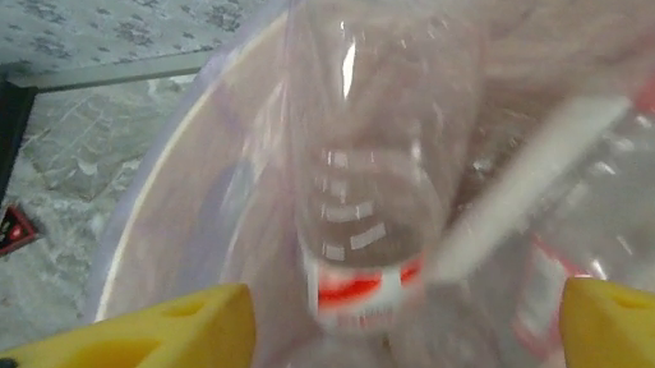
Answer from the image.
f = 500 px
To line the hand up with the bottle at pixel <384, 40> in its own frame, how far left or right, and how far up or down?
0.007 metres left, 0.022 metres up.
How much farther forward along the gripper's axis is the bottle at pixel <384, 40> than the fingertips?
0.099 metres.
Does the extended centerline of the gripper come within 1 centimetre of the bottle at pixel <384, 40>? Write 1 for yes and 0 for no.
0
